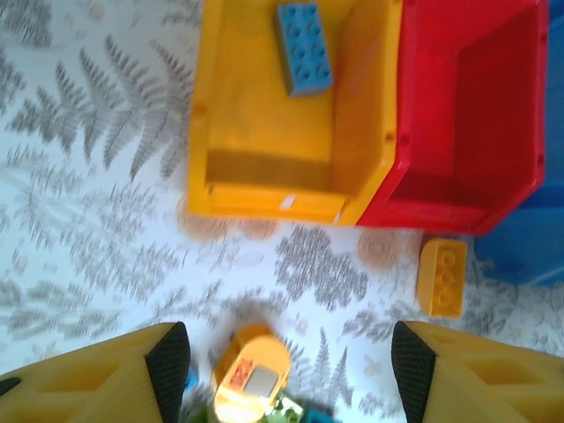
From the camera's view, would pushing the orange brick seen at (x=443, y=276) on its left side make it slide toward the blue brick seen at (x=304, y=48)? no
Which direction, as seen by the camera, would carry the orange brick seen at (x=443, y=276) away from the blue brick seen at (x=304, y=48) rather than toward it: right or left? right
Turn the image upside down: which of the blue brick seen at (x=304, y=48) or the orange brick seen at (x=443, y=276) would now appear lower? the blue brick
